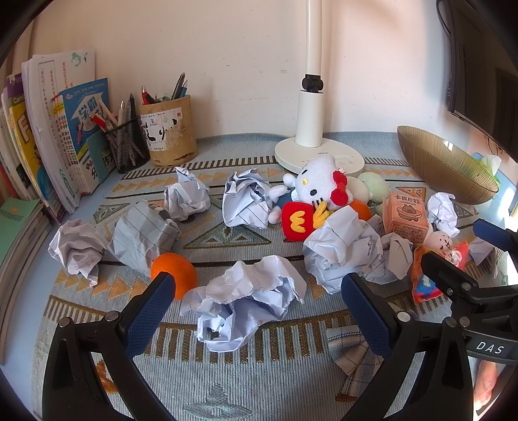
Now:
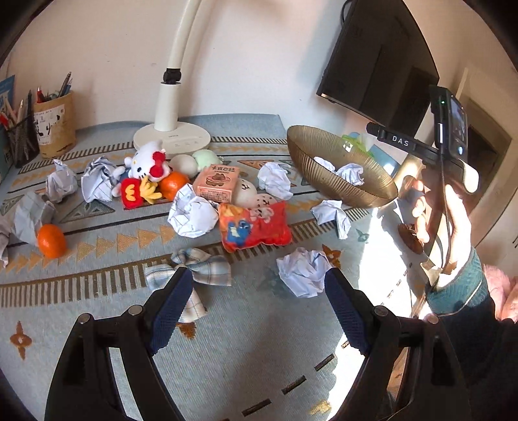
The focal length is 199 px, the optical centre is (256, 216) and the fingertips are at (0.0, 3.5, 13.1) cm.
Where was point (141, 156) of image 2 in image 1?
[314, 175]
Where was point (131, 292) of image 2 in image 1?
[301, 359]
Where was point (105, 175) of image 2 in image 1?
[257, 194]
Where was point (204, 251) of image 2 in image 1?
[395, 305]
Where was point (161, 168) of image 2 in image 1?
[345, 193]
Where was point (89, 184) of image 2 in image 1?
[232, 203]
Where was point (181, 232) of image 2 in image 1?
[369, 277]
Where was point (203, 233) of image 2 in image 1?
[394, 280]
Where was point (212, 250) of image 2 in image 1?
[399, 302]
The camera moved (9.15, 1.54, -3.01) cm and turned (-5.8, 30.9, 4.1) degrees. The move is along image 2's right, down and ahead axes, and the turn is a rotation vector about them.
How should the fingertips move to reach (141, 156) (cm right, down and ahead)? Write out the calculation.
In image 1: (314, 175)
Lens distortion: too large to triangulate
Depth by eye: about 20.1 cm
Right of the camera: about -13.7 cm
Down from the camera: about -7.1 cm
From the fingertips = (right, down, depth) - fingertips = (-13.7, -7.1, 20.1) - (0.0, 3.5, 13.1) = (-13.7, -10.6, 7.0) cm
Would closing now pinch that exact spot? no
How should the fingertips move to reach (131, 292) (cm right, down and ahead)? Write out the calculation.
In image 1: (301, 359)
Lens distortion: too large to triangulate
Depth by eye: about 14.9 cm
Right of the camera: about -11.7 cm
Down from the camera: about 7.1 cm
From the fingertips = (right, down, depth) - fingertips = (-11.7, 7.1, 14.9) - (0.0, 3.5, 13.1) = (-11.7, 3.6, 1.8) cm
Would closing now pinch that exact spot? no
